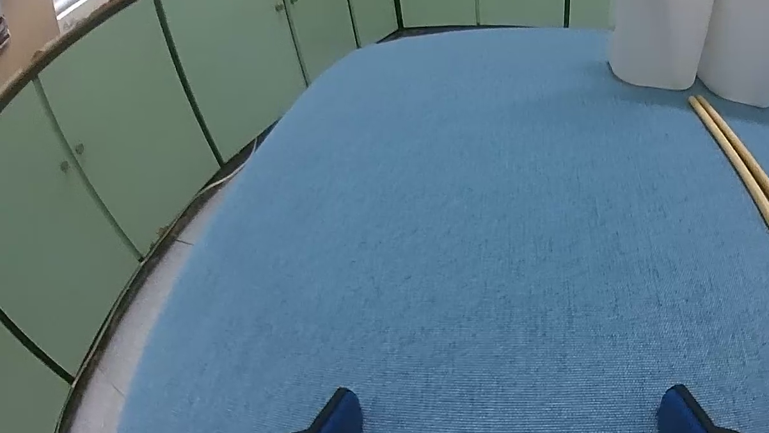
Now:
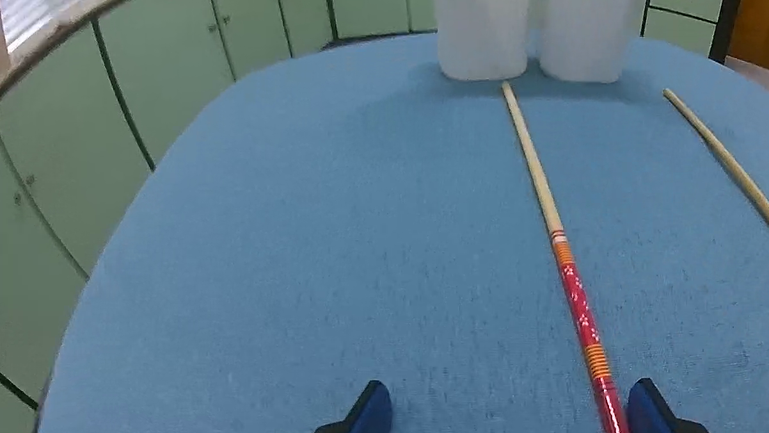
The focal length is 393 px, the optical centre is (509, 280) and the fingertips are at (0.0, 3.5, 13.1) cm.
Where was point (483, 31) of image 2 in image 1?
[667, 40]
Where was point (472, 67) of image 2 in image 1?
[647, 74]
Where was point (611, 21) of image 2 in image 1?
out of view
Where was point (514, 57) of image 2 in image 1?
[689, 70]
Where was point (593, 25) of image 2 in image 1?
[762, 52]
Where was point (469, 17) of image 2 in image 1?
[658, 24]
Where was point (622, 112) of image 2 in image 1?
out of view
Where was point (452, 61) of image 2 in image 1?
[625, 65]
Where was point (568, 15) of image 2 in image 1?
[738, 36]
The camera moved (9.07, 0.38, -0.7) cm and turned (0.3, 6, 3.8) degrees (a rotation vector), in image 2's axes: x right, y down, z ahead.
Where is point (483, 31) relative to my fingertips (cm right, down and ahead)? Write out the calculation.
In image 1: (667, 40)
Lens distortion: too large to triangulate
Depth ~ 23.3 cm
Right of the camera ~ -1.8 cm
Down from the camera ~ -17.2 cm
From the fingertips = (right, down, depth) - fingertips = (-1.8, -17.2, 23.3) - (0.0, 3.5, 13.1) = (-1.8, -20.7, 10.2) cm
Would closing now pinch that exact spot? no
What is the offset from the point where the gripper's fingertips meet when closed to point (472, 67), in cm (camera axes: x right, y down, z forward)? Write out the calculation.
In image 1: (647, 74)
Lens distortion: too large to triangulate
Depth ~ 25.5 cm
Right of the camera ~ -2.7 cm
Down from the camera ~ -15.4 cm
From the fingertips = (right, down, depth) - fingertips = (-2.7, -15.4, 25.5) - (0.0, 3.5, 13.1) = (-2.7, -18.9, 12.4) cm
Would closing now pinch that exact spot? no
